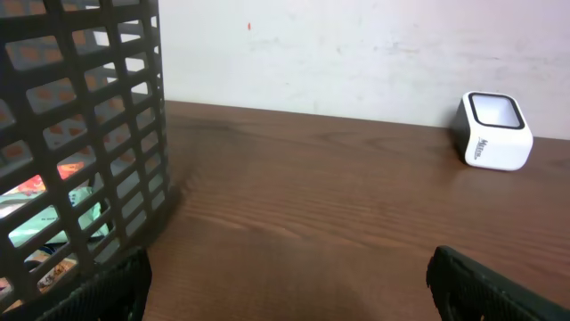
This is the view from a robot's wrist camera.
(1) Does the grey basket at (85, 106) lie farther from the camera than the wall at (338, 53)?
Solution: No.
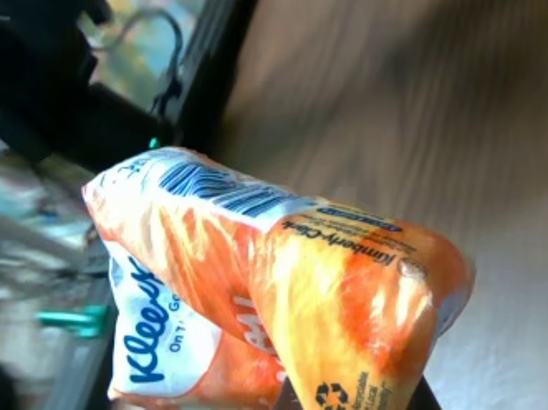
(2) Does the surface at (274, 219) lie farther from the camera than the surface at (179, 390)?
Solution: No.
